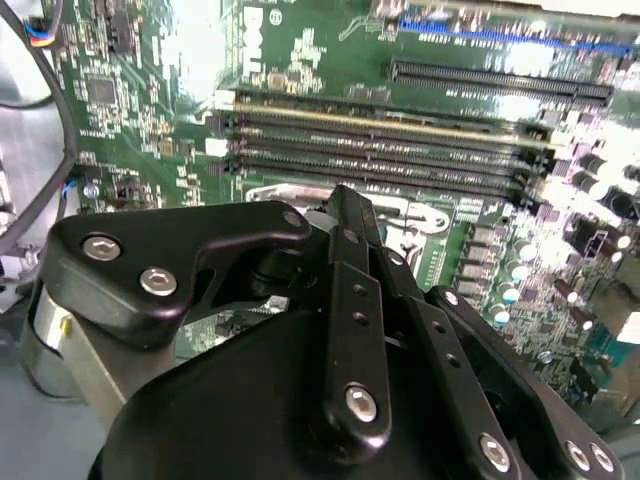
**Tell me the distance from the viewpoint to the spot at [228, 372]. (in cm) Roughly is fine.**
The spot at [228, 372] has a depth from the camera of 7 centimetres.

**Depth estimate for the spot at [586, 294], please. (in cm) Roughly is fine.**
The spot at [586, 294] is at a depth of 21 centimetres.

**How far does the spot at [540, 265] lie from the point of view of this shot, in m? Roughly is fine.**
In this image, the depth of the spot at [540, 265] is roughly 0.21 metres.

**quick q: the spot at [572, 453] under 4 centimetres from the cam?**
No.

